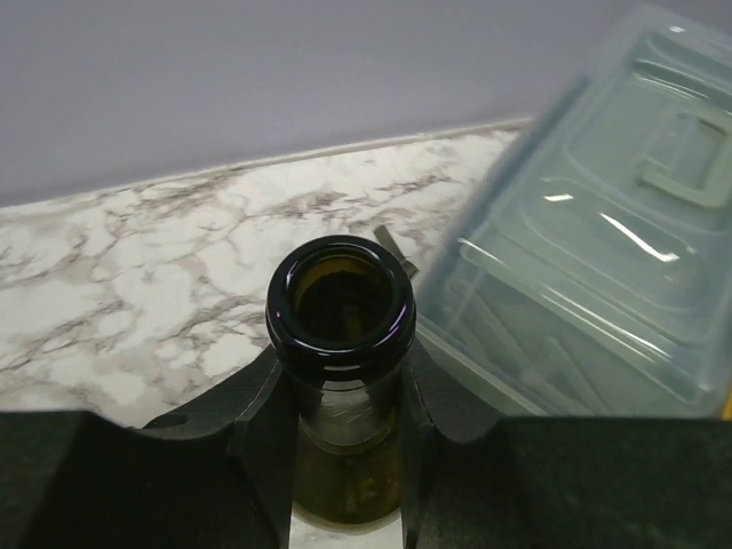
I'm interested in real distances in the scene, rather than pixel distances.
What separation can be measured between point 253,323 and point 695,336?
0.380 meters

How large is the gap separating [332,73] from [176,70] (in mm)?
172

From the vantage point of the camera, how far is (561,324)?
284mm

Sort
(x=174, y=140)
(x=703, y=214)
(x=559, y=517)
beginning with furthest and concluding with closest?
1. (x=174, y=140)
2. (x=703, y=214)
3. (x=559, y=517)

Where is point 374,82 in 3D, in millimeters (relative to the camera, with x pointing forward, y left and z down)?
(558, -6, -246)

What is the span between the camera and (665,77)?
0.392 meters

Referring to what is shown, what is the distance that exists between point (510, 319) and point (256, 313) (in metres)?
0.279

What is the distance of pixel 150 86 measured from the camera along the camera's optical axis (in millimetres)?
477

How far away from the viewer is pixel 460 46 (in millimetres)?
551

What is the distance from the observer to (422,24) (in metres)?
0.513

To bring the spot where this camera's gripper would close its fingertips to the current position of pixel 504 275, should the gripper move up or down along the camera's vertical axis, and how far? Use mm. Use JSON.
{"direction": "up", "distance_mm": 22}

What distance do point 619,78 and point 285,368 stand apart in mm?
423

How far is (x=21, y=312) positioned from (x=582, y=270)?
530 millimetres

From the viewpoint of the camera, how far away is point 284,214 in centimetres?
55.1

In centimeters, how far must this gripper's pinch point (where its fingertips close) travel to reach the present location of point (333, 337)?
2.8

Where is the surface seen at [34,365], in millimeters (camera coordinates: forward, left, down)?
(434, 328, 84)

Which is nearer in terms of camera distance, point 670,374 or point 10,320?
point 670,374

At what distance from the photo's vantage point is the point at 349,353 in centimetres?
9.0

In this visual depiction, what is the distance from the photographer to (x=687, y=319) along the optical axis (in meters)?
0.264

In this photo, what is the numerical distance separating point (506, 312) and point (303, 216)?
319 mm

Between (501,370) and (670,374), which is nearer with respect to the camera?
(670,374)

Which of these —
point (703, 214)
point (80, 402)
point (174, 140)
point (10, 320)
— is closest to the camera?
point (703, 214)

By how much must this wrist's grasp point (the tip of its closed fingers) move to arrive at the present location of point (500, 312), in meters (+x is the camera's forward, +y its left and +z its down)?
(0.157, -0.096, 0.003)

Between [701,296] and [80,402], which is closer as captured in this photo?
[701,296]

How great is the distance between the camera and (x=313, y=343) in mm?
91

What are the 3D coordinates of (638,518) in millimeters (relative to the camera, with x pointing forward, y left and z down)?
(30, -18, 16)

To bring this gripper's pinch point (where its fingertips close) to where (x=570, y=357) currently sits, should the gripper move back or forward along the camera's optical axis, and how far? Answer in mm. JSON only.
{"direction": "forward", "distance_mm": 147}
